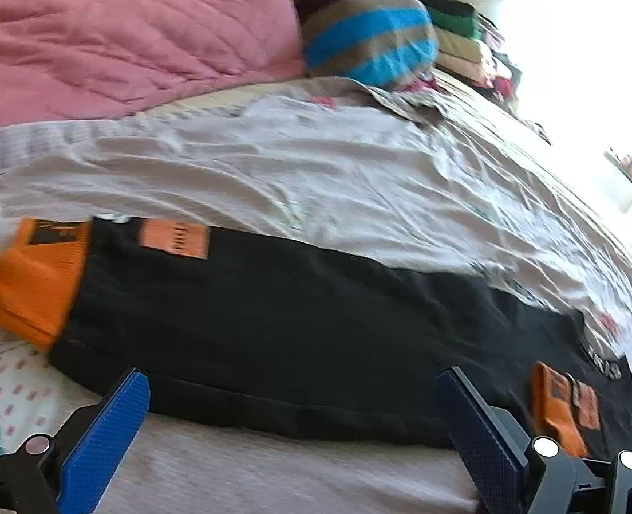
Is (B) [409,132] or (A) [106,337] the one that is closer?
(A) [106,337]

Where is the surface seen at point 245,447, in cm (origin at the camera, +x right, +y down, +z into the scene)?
(-3.1, 8.6, 14.0)

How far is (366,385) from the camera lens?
18.0cm

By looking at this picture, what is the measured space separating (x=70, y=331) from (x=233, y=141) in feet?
0.77

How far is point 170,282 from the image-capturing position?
18.2 centimetres

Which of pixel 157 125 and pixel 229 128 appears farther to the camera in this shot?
pixel 229 128

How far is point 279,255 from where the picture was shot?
23.0 centimetres

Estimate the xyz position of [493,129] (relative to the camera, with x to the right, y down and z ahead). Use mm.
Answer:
(552, -396, 946)

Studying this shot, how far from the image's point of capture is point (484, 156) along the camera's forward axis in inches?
24.51

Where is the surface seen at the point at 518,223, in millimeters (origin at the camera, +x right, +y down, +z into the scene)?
(305, -54, 467)

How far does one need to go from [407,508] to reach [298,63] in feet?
2.12

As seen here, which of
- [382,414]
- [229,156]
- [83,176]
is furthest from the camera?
[229,156]

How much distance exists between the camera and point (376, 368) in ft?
0.63

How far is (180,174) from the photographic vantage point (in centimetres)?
25.6

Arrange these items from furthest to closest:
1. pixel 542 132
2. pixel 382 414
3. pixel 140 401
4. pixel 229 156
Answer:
pixel 542 132 → pixel 229 156 → pixel 382 414 → pixel 140 401

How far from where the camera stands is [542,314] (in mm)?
313

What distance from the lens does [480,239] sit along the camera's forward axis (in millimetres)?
381

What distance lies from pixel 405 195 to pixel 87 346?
337 millimetres

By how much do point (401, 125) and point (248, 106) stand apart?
261 millimetres

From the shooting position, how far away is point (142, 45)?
31.4 cm

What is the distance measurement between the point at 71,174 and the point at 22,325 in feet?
0.47

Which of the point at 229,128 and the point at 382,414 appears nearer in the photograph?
the point at 382,414

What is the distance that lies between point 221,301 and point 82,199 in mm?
130
